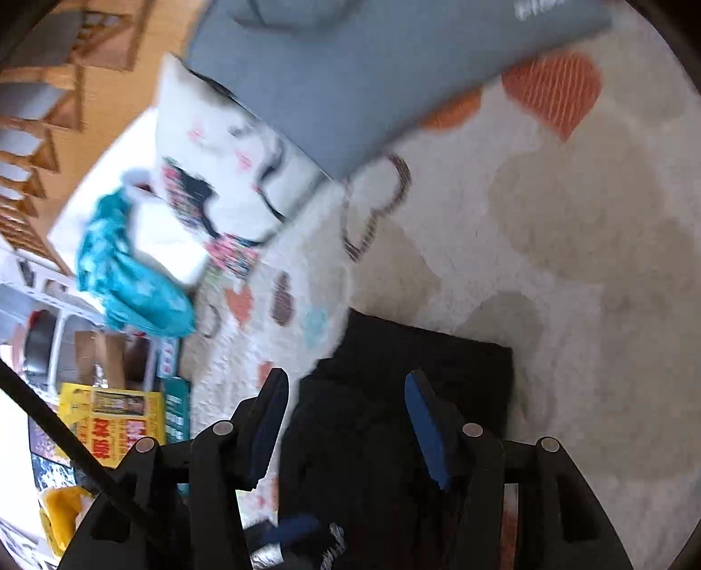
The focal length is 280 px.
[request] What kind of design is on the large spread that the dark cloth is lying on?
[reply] It has heart shapes in colours such as orange-red, beige and brown on a pale background.
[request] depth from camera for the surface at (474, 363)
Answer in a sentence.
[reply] The camera is separated from the surface at (474, 363) by 0.127 metres.
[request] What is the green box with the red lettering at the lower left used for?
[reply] The box with red lettering is yellow, not green; its use isn't clear.
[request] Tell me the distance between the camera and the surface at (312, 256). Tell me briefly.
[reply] The surface at (312, 256) is at a depth of 0.341 metres.
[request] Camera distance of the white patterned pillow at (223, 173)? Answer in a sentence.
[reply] The white patterned pillow at (223, 173) lies at roughly 0.345 metres from the camera.
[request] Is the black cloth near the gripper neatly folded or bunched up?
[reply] Bunched up
